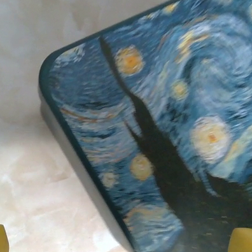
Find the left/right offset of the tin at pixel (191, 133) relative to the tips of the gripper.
right by 3.5 centimeters
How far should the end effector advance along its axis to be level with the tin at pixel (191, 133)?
4.3 centimeters
